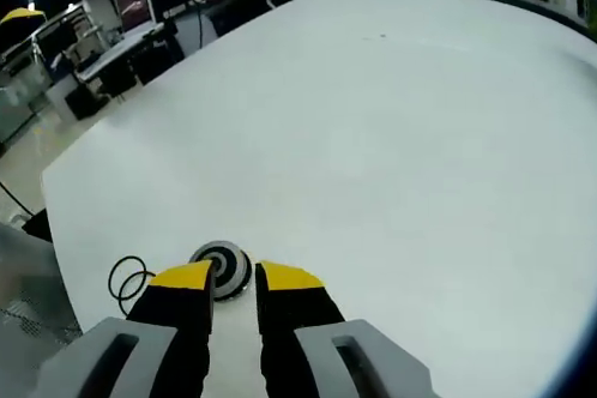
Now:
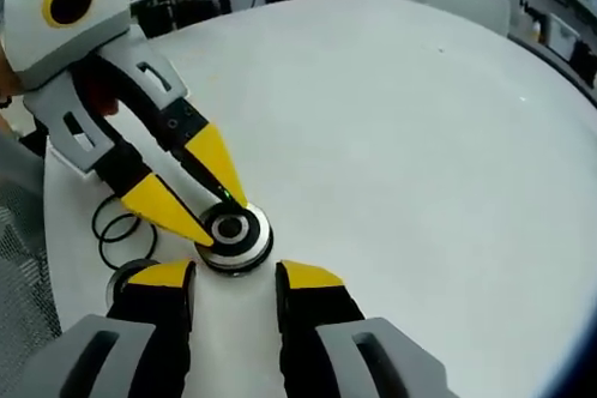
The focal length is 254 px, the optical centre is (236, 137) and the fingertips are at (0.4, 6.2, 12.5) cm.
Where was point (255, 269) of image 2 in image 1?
[239, 293]
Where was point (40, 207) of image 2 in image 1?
[59, 285]
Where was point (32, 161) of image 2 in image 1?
[42, 247]
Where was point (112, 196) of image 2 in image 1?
[121, 259]
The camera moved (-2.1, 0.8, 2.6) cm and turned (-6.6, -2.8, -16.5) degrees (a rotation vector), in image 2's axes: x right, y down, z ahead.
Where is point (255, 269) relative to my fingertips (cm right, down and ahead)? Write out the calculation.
Same point in image 1: (239, 293)
Lens distortion: too large to triangulate
Depth by eye ~ 12.5 cm
Right of the camera ~ 1.1 cm
Down from the camera ~ 7.2 cm
Offset = (right, down, depth) - fingertips = (1.1, 7.2, 12.5) - (0.4, 6.2, 12.5) = (0.7, 1.0, 0.0) cm
Would the fingertips close on that exact spot? maybe
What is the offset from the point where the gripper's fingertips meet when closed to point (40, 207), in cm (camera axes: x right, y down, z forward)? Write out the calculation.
Same point in image 1: (59, 285)
Lens distortion: too large to triangulate
Depth by eye ~ 20.6 cm
Right of the camera ~ -21.2 cm
Down from the camera ~ 7.6 cm
Offset = (right, down, depth) - fingertips = (-21.2, 7.6, 20.6) - (0.4, 6.2, 12.5) = (-21.6, 1.4, 8.1) cm
Would the fingertips close on that exact spot? no
